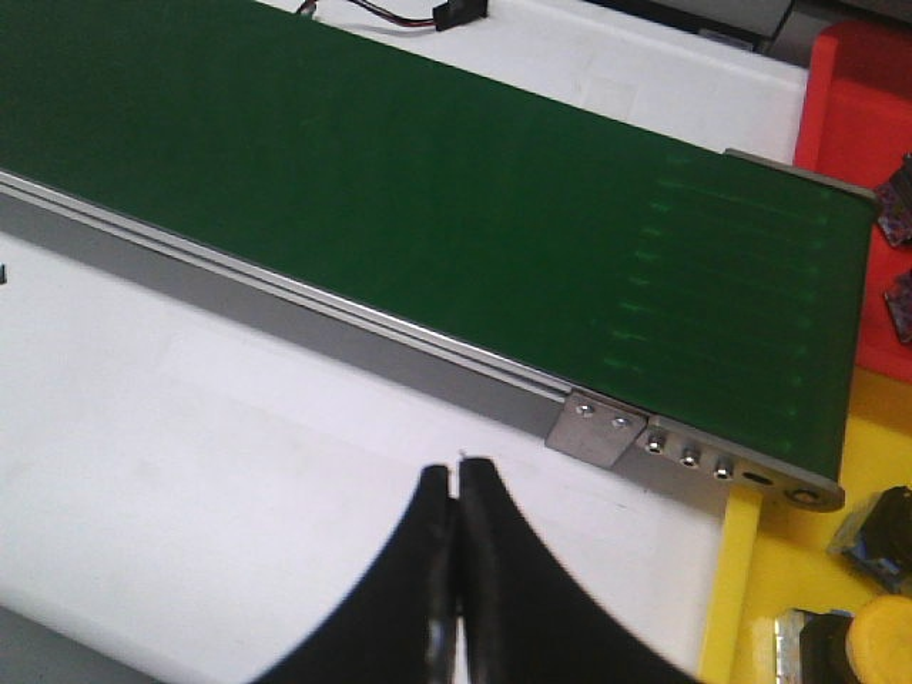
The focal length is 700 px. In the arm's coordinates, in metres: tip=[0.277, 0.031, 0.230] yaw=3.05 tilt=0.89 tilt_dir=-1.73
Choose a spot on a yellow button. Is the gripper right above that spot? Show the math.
Yellow button: pixel (878, 641)
Where the gripper would land: (431, 654)
Gap right in the picture ≈ 0.152 m
Gap up in the picture ≈ -0.004 m
Picture right, in the arm's axes = (cos(yaw), sin(yaw)) = (cos(3.05), sin(3.05)) = (-0.996, 0.091)
Picture up, in the arm's axes = (-sin(yaw), cos(yaw)) = (-0.091, -0.996)
Move = gap right * picture right + gap up * picture up = 0.152 * (-0.996, 0.091) + (-0.004) * (-0.091, -0.996) = (-0.151, 0.018) m
New position = tip + move = (0.277, 0.031) + (-0.151, 0.018) = (0.126, 0.049) m
Distance to move = sqrt((-0.151)^2 + 0.018^2) = 0.152 m
Lined up (within 0.02 m)? 0.152 >= 0.02, so no
